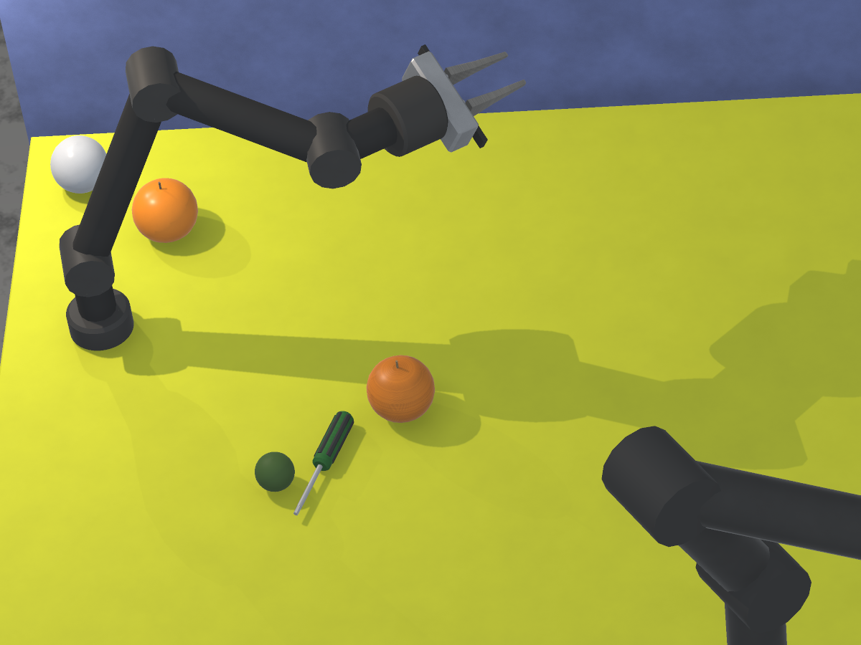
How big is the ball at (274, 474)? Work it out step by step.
Actual span ≈ 4.2 cm
Edges: (274, 451), (274, 491)
Apparent span = 491 - 451 = 40 px
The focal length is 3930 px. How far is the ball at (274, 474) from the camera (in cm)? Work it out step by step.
Distance from the camera = focal length × actual span / apparent span = 3930 × 4.2 / 40 = 412.6 cm
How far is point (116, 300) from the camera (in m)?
4.37
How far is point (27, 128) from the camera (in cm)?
464.7
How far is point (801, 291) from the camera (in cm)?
433.0
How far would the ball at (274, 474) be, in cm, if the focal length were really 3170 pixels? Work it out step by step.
Distance from the camera = focal length × actual span / apparent span = 3170 × 4.2 / 40 = 332.9 cm
